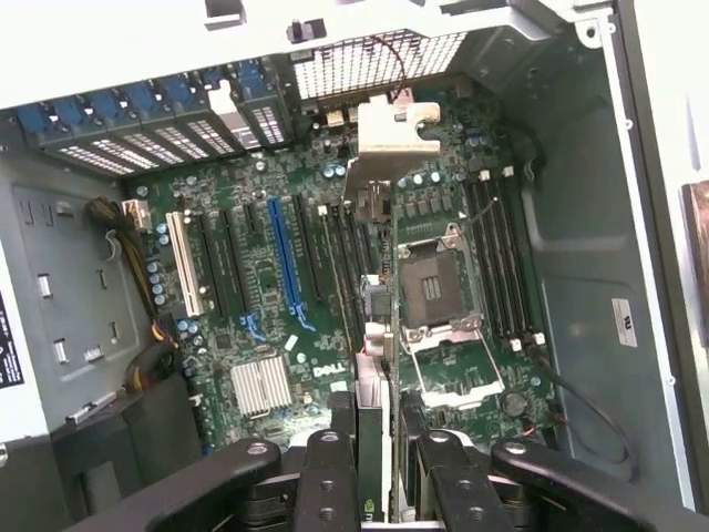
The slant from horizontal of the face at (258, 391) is 2 deg.
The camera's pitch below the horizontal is 87 deg.
